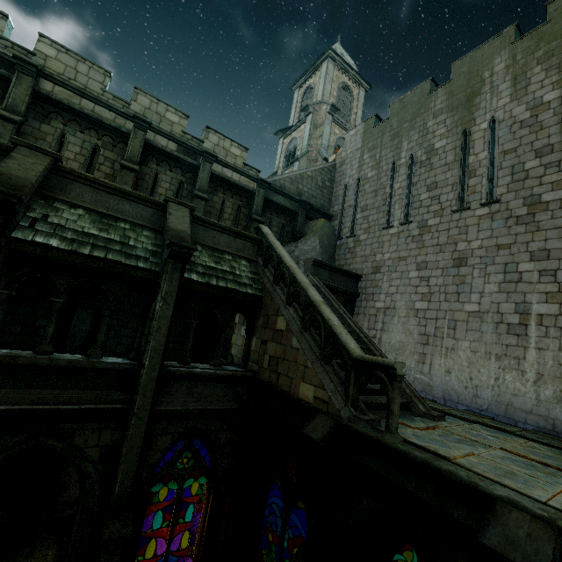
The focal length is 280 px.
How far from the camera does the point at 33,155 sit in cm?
677

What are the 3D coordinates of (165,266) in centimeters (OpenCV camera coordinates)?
(-294, -37, 716)

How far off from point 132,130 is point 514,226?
14.2 metres

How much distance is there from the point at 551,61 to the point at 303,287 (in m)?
11.7

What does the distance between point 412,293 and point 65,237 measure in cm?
1144

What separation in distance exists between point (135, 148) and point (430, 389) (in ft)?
46.2

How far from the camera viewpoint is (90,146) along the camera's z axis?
412 inches

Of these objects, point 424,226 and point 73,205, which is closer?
point 73,205

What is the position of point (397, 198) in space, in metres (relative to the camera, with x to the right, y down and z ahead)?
(5.58, -3.94, 13.47)

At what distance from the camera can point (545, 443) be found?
20.0 ft

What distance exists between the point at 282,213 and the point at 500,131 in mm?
9630

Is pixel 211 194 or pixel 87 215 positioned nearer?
pixel 87 215

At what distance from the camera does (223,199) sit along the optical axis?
1345 cm

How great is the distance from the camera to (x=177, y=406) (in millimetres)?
7230

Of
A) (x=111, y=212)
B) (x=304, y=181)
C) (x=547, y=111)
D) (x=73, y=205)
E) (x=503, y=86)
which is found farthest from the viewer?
(x=304, y=181)

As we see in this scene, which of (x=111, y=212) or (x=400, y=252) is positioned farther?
(x=400, y=252)

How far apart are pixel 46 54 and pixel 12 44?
2.77 feet

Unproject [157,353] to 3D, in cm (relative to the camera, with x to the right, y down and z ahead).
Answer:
(-306, 179, 696)

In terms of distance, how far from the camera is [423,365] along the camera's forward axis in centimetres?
998

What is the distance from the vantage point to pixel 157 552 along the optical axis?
10.5 m

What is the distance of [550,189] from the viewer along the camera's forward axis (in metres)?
8.77

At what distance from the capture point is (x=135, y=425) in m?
6.61

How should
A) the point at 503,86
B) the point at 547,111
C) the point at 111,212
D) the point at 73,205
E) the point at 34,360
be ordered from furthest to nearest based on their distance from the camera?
the point at 503,86 → the point at 547,111 → the point at 111,212 → the point at 73,205 → the point at 34,360
